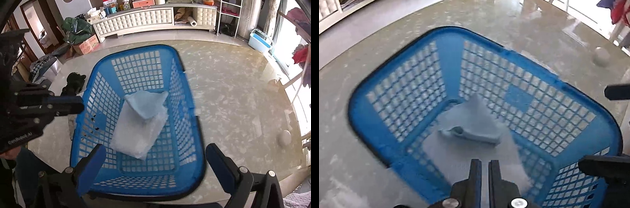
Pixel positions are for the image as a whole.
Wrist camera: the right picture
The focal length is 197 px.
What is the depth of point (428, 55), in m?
0.24
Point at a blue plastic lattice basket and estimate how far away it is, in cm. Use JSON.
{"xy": [561, 120], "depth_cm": 23.1}
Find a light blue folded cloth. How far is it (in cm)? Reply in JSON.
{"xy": [471, 123], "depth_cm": 24.2}
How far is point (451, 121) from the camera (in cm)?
24.1
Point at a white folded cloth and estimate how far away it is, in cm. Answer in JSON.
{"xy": [449, 155], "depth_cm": 22.7}
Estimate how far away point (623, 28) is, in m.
0.66
